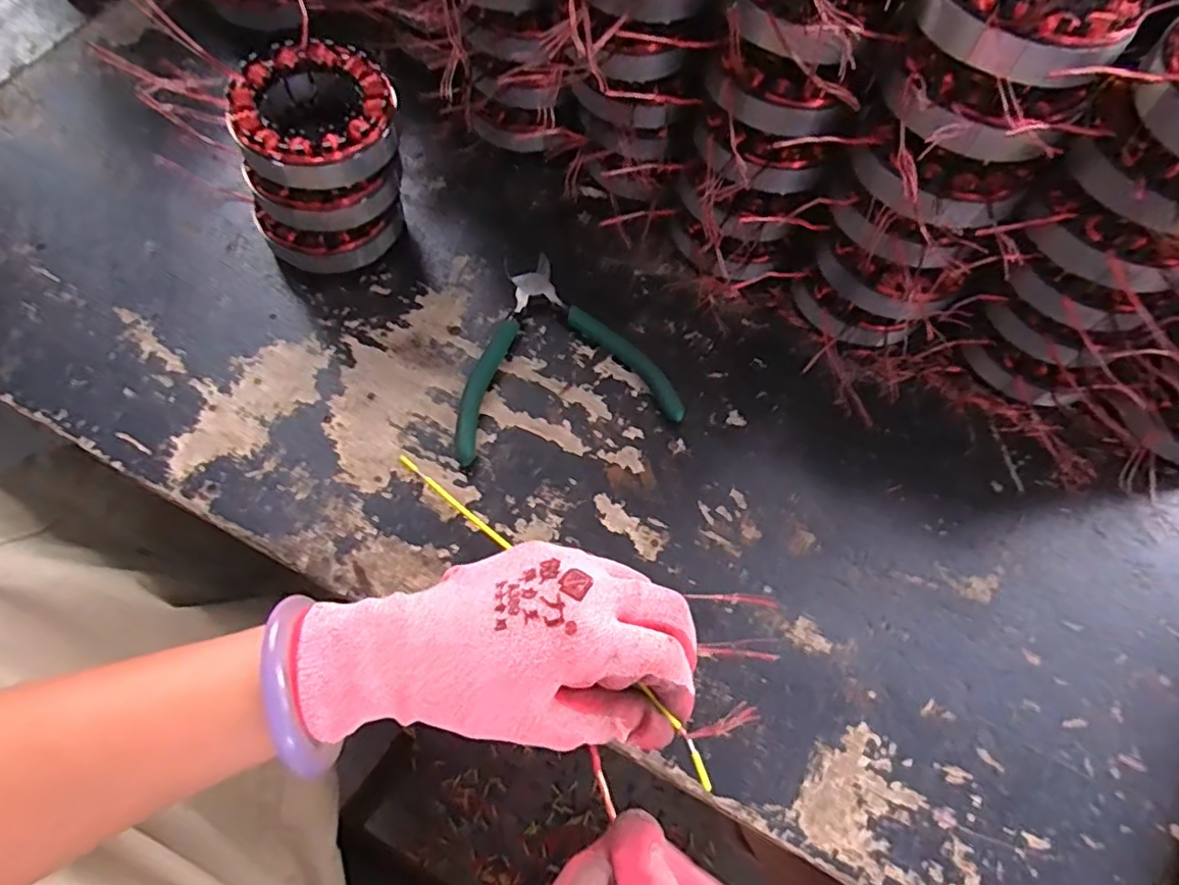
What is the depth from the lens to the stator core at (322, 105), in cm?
34.7
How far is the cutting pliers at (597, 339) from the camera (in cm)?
38.2
